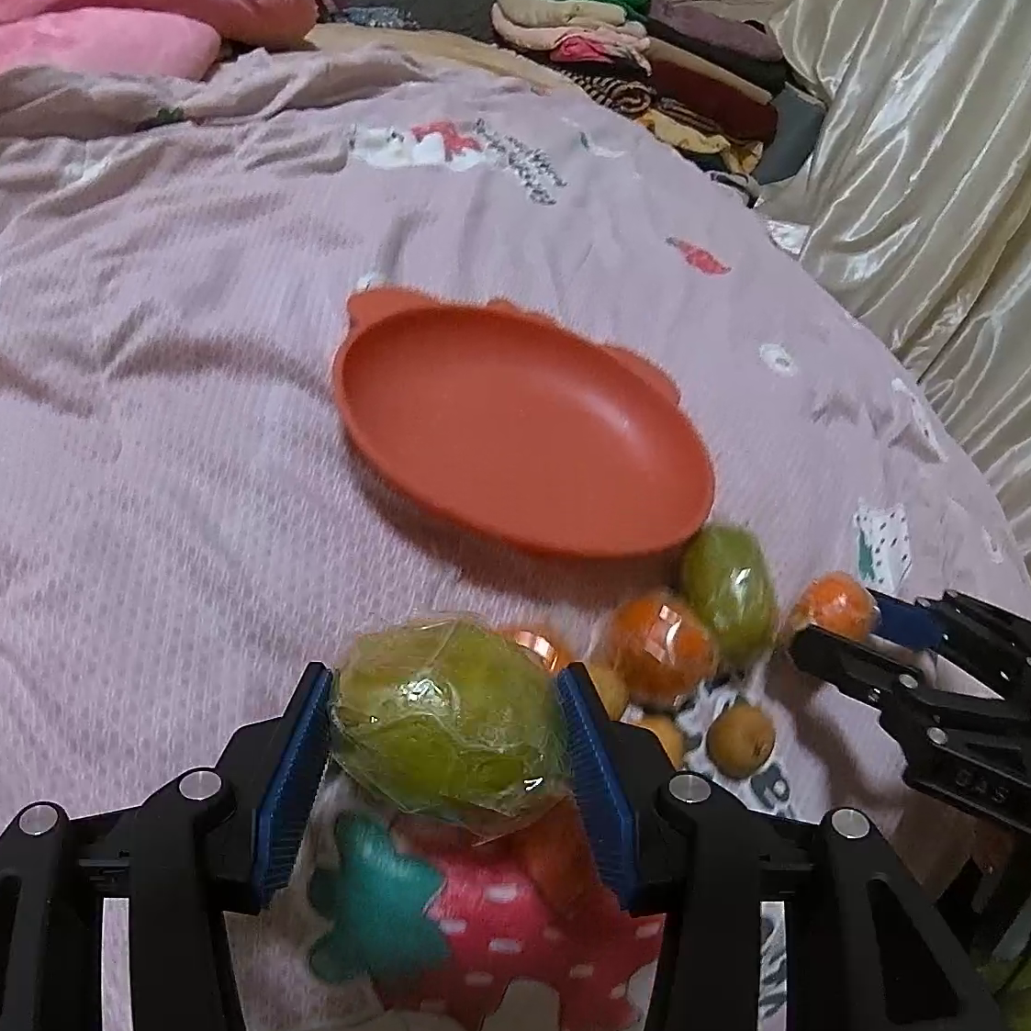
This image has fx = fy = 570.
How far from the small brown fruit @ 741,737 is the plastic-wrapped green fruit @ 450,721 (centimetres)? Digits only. 13.4
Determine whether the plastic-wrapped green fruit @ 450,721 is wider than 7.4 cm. No
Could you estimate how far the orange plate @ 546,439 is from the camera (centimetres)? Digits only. 22.7
